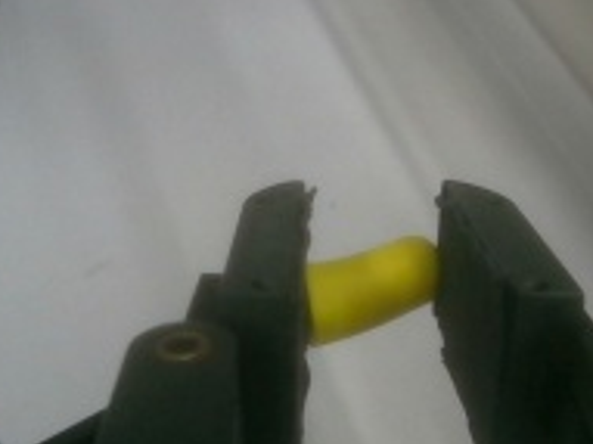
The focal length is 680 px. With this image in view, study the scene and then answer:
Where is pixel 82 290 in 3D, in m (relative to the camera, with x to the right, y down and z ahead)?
(-0.053, 0.017, 0.170)

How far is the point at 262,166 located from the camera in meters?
0.18

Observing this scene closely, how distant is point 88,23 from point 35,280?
0.280 feet

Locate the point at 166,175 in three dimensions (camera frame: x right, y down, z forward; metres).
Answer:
(-0.035, -0.013, 0.183)

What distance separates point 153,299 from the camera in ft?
0.55

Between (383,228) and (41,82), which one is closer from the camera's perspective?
(383,228)

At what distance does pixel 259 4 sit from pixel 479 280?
15.5 centimetres

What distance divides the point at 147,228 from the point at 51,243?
0.081 ft

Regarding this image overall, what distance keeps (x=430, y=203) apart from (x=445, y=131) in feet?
0.08

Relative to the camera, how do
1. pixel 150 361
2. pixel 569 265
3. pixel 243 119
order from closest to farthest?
pixel 150 361 → pixel 569 265 → pixel 243 119

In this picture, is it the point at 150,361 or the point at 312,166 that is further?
the point at 312,166

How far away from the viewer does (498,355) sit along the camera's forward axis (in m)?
0.07

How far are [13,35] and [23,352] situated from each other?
10.1cm

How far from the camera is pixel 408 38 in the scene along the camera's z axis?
0.660 feet

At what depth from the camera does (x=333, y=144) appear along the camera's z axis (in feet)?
0.61

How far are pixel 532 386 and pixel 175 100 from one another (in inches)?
5.70

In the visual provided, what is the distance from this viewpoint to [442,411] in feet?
0.51

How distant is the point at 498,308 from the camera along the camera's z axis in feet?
0.24

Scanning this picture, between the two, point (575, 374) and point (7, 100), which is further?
point (7, 100)

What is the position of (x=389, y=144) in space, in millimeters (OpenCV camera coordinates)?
(26, -22, 186)

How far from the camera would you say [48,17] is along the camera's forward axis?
21.1 centimetres

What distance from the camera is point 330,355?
0.531 ft

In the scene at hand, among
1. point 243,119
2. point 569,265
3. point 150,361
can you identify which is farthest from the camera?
point 243,119
